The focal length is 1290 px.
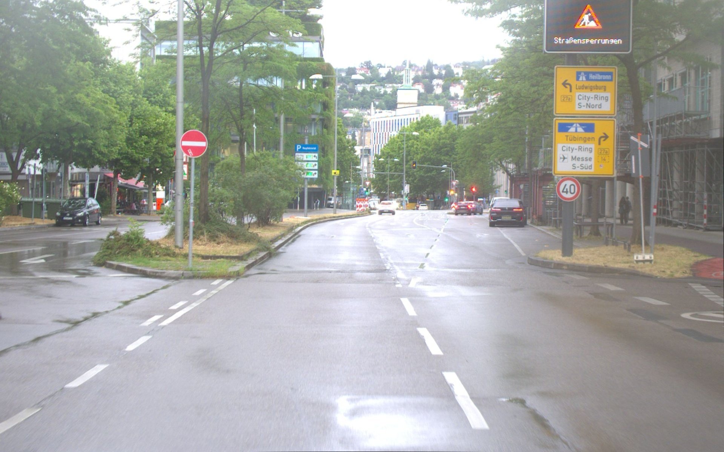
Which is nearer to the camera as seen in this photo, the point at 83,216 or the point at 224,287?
the point at 224,287

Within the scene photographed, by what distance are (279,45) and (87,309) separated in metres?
23.3

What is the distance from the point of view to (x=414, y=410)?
964 cm

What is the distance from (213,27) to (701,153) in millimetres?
38911

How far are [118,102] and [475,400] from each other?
211 ft

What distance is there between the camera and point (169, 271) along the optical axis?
2746 cm

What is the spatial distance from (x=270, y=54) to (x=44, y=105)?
31266 millimetres

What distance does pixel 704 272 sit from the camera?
2746 cm

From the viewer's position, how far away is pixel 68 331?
50.7ft

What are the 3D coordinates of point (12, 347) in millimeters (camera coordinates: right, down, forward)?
(-3796, 1366, 14122)

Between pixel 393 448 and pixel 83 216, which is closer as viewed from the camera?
pixel 393 448

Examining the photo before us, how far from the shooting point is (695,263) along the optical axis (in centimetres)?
2868

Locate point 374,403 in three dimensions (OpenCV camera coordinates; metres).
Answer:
(0.11, 1.40, 10.00)

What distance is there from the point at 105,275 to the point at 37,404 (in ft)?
55.6

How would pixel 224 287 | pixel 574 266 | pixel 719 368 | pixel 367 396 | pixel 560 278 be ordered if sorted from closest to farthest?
pixel 367 396
pixel 719 368
pixel 224 287
pixel 560 278
pixel 574 266

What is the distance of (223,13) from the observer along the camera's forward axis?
40484mm

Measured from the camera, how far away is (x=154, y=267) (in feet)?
92.1

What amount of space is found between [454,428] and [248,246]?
1032 inches

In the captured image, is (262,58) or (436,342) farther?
(262,58)

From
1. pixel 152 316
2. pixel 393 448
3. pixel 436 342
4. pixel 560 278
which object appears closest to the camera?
pixel 393 448

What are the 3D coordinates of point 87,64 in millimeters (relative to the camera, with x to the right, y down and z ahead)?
(-15974, -9164, 75927)

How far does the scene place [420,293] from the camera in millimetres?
21995

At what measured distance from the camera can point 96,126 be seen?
7341 cm
